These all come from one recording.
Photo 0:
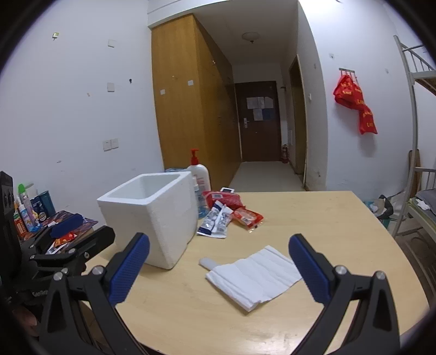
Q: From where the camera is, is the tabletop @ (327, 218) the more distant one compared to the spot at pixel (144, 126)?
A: nope
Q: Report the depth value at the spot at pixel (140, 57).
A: Roughly 4.6 ft.
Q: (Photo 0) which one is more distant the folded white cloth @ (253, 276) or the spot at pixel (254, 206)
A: That would be the spot at pixel (254, 206).
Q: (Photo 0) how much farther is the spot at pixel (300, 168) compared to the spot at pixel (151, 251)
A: It's 8.5 ft farther away.
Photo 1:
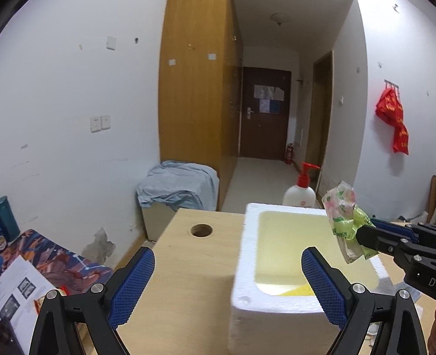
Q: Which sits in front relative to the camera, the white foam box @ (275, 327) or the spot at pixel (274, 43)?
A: the white foam box @ (275, 327)
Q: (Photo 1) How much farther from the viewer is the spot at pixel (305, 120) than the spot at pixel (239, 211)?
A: About 3.3 ft further away.
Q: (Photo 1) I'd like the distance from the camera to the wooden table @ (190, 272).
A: Estimated at 1.1 ft.
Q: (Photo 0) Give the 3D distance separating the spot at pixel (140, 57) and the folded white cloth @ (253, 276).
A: About 7.1 ft apart.
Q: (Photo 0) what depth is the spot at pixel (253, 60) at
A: 10.5 ft or so.
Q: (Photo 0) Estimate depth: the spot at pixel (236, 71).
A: Roughly 11.9 ft from the viewpoint.
